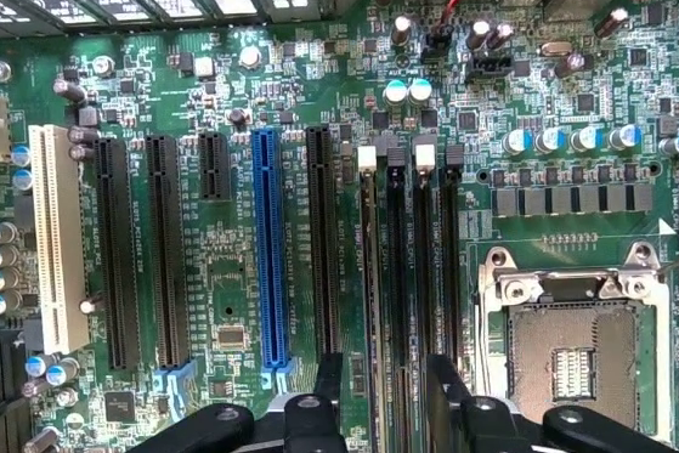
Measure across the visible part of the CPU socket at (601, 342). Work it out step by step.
Real span: about 7.6 cm
Edge pixels: (476, 342), (669, 342)
Apparent span = 669 - 476 = 193 px
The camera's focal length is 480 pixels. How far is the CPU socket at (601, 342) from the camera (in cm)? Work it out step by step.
Distance from the camera = focal length * real span / apparent span = 480 * 7.6 / 193 = 18.9 cm
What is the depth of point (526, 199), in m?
0.182
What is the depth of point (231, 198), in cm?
18.9
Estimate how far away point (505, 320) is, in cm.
18.7
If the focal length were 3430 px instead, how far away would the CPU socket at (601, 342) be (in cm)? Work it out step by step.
Distance from the camera = focal length * real span / apparent span = 3430 * 7.6 / 193 = 135.1 cm
